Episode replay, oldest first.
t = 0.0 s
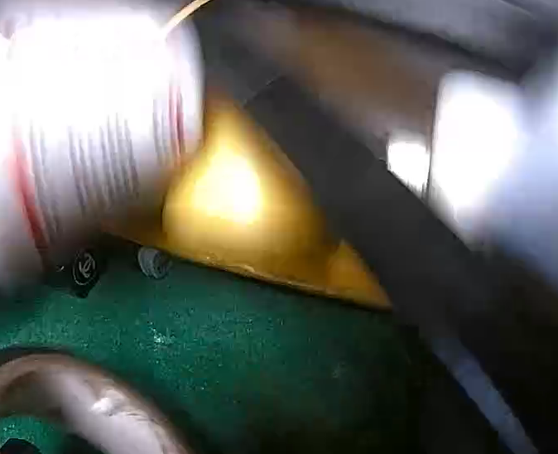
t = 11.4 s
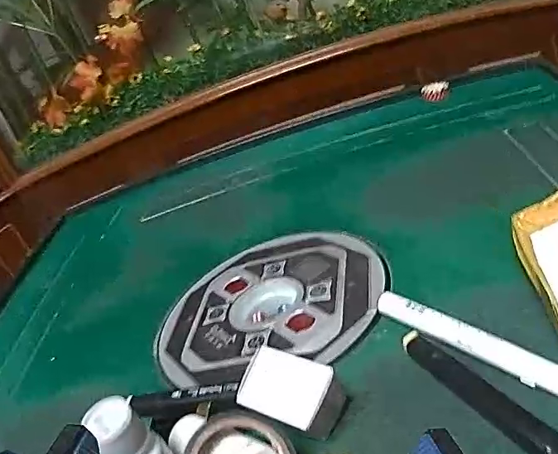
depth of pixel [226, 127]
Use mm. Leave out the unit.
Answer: 1397
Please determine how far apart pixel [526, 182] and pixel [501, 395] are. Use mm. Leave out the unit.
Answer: 248
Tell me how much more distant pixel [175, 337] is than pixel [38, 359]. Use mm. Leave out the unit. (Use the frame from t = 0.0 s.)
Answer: 39
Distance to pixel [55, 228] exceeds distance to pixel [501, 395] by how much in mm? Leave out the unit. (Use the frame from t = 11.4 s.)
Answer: 549
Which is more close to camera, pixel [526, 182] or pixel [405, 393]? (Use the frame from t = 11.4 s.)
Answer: pixel [405, 393]
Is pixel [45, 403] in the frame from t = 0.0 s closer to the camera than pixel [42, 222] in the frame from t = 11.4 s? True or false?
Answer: true
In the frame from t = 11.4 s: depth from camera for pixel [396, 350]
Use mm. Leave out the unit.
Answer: 309
